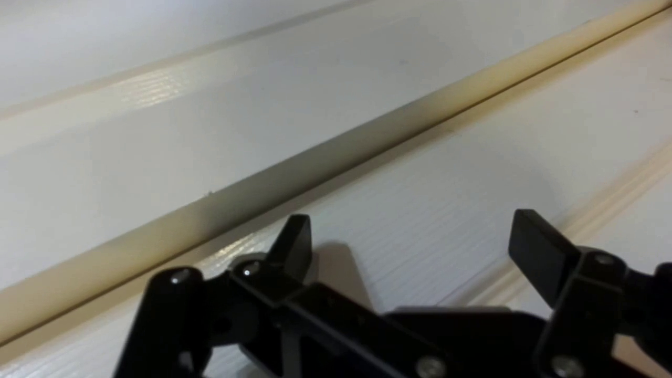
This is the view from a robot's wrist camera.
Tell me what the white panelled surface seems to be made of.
It seems to be made of painted wood or a similar wood-like material.
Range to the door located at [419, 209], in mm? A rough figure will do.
181
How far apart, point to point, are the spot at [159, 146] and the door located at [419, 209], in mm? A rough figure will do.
120
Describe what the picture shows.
A black two-fingered gripper is at the bottom of a close, tilted view of white panelled surfaces, which look like cabinet doors or drawer fronts, with a cream-coloured edge and a dark gap running diagonally between them.
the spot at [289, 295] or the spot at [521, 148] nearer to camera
spot at [289, 295]
